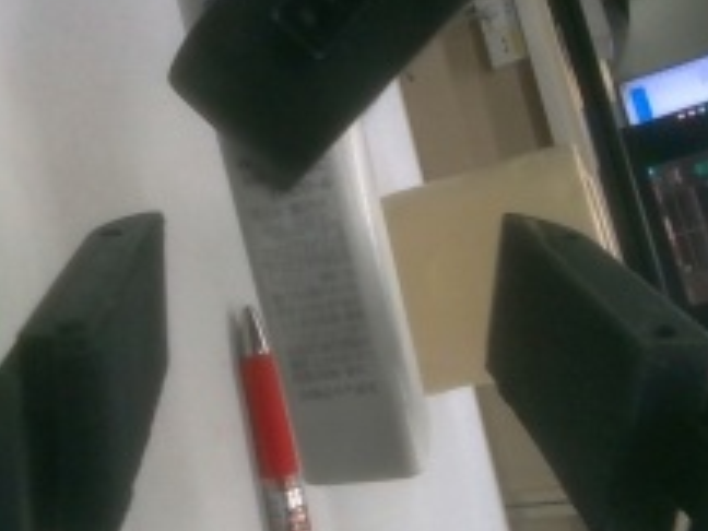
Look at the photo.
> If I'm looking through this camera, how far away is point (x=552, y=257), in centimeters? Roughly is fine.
9 centimeters.
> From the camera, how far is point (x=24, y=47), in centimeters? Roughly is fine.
17 centimeters.
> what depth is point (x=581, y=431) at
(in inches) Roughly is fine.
3 inches.
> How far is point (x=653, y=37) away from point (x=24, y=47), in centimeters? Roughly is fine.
391 centimeters.
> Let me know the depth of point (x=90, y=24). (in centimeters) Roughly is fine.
20 centimeters.
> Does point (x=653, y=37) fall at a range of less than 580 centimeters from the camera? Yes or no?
Yes.
